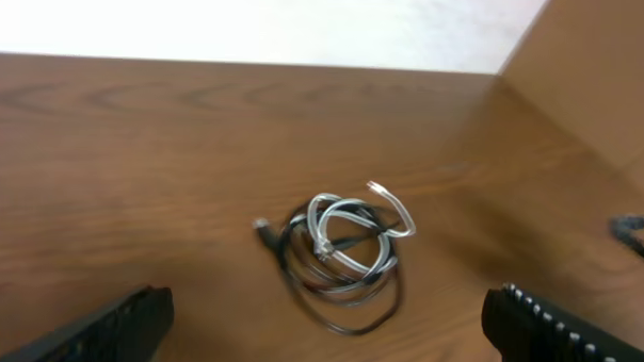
**As seen in the photo, which lies farther from the camera: the spot at (191, 263) or the spot at (509, 231)? Answer in a sentence.**
The spot at (509, 231) lies farther out.

**Can you tell if the spot at (532, 138) is more than 40 cm away from the camera?**
yes

**What's the distance to the spot at (307, 107) from the camera position? In cm, please. Answer in a sentence.**
Its depth is about 57.3 cm.

**Compute the depth of the spot at (420, 309) in camera coordinates. In cm, please. Answer in a sentence.**
Its depth is about 37.0 cm.

**I'd like to know the distance between the spot at (241, 42) and the spot at (420, 309). In cm, please. Tell me briefly.**
49.1 cm or so.

**Depth of the spot at (0, 126) from the viewer? In cm, please. Tell me briefly.**
37.0 cm from the camera.

**I need the actual distance from the spot at (509, 231) to the spot at (532, 138), not the on-screen one. In cm, please. Tell me briefly.**
Straight line: 36.8 cm.

